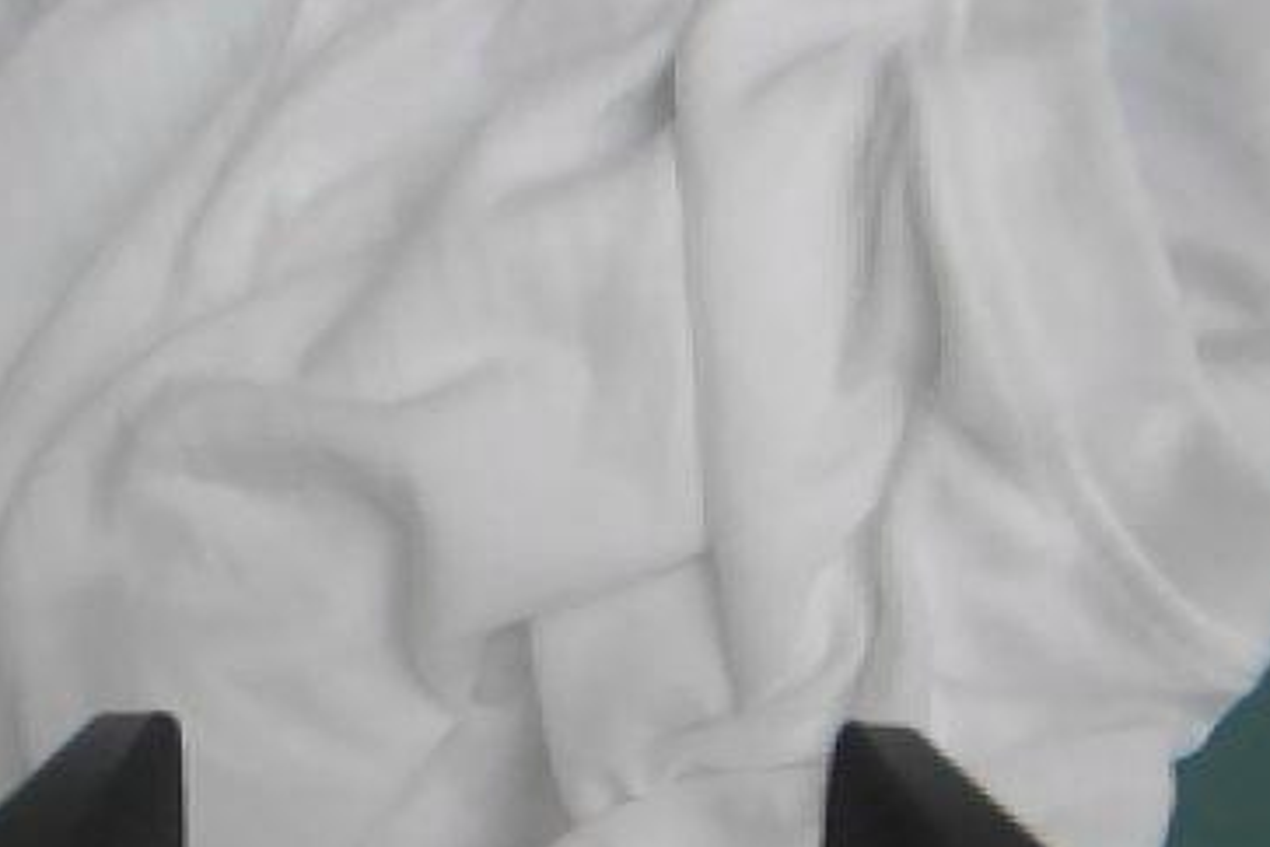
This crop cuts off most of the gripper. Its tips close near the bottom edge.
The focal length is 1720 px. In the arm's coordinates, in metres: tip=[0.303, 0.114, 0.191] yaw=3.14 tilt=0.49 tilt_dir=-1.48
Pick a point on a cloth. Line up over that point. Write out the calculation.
Cloth: at (512, 225)
Spot straight below the gripper: (526, 740)
Error right in the picture ≈ -0.003 m
Error up in the picture ≈ 0.066 m
Picture right, in the arm's axes = (cos(yaw), sin(yaw)) = (cos(3.14), sin(3.14)) = (-1.000, 0.002)
Picture up, in the arm's axes = (-sin(yaw), cos(yaw)) = (-0.002, -1.000)
Move = error right × picture right + error up × picture up = -0.003 × (-1.000, 0.002) + 0.066 × (-0.002, -1.000) = (0.003, -0.066) m
Target = tip + move = (0.303, 0.114) + (0.003, -0.066) = (0.306, 0.048) m
Length of the move = √(0.003² + (-0.066)²) = 0.066 m
Lined up before moving (within 0.02 m)? 0.066 ≥ 0.02, so no
